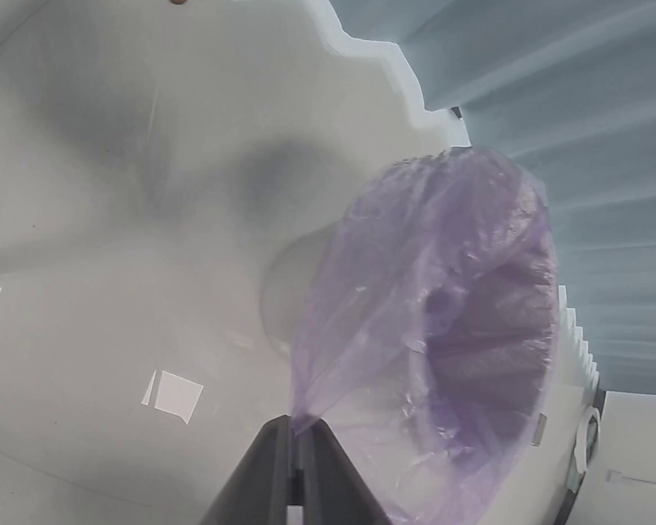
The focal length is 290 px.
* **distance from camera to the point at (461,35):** 39.9 centimetres
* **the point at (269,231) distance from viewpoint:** 34.7 centimetres
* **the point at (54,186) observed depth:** 21.1 centimetres
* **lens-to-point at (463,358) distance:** 25.6 centimetres
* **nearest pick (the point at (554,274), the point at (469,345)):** the point at (554,274)
